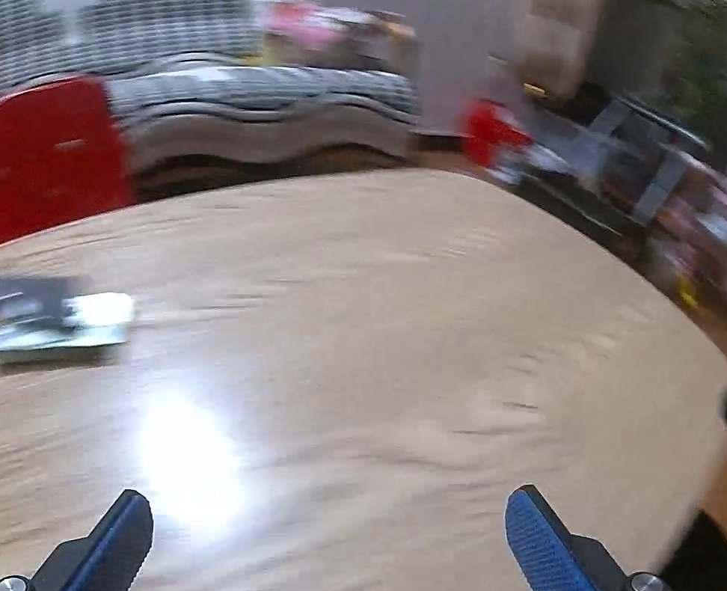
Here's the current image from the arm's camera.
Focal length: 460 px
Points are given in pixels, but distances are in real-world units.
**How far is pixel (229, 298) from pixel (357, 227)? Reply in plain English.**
Straight-line distance, pixel (229, 298) to pixel (357, 227): 6.8 in.

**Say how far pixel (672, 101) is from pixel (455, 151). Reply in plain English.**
The distance from pixel (672, 101) to pixel (455, 151) is 50.8 in.

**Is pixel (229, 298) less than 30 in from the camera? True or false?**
True.

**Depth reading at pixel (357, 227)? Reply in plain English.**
The distance between the camera and pixel (357, 227) comes out to 18.3 in.

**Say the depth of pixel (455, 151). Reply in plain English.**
From where the picture was taken, pixel (455, 151) is about 93.6 in away.

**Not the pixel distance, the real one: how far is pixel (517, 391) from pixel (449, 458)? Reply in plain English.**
The estimated distance from pixel (449, 458) to pixel (517, 391) is 3.3 in.

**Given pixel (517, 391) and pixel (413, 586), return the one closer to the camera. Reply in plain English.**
Between pixel (517, 391) and pixel (413, 586), the lens is nearest to pixel (413, 586).

